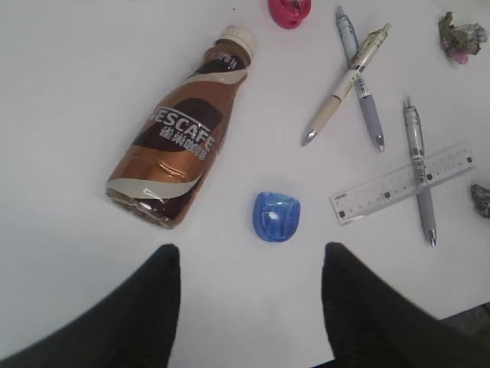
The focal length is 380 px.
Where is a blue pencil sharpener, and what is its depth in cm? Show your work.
Pixel: (277, 217)
Endpoints: (272, 241), (279, 193)
Size in the image = √((279 - 272)² + (241 - 193)²) = 49 px
Real size ≈ 4.0 cm
Depth = focal length × real size / size in the image = 380 × 4.0 / 49 = 31.0 cm
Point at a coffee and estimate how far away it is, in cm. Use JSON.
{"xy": [184, 146], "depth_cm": 25.1}
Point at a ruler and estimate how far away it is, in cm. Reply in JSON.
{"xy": [383, 188], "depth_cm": 36.1}
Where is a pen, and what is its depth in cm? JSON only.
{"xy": [417, 165], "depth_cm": 37.2}
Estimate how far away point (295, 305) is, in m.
0.32
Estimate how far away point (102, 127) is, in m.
0.29
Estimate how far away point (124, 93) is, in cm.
30.2
